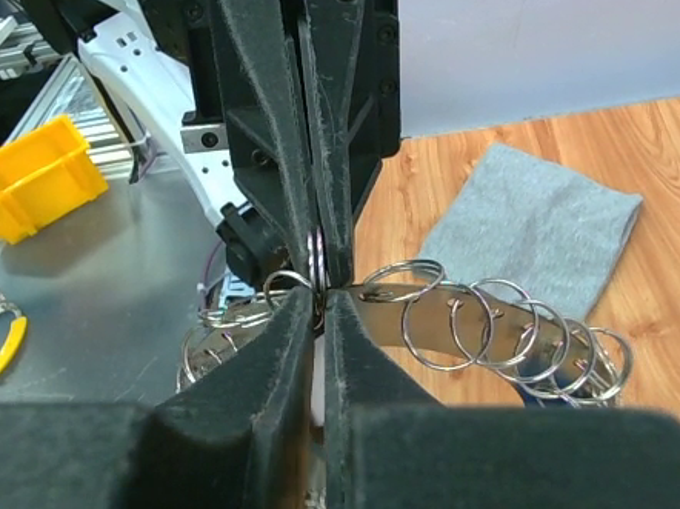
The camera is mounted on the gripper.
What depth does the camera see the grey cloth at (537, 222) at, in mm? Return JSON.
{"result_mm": 597}
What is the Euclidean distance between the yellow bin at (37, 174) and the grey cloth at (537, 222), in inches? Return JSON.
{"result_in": 24.1}
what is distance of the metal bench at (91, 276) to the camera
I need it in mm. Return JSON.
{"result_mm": 734}
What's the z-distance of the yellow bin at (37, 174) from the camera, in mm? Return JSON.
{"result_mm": 763}
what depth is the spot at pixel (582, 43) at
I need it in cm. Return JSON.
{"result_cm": 73.8}
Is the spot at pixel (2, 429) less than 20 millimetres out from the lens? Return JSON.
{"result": false}
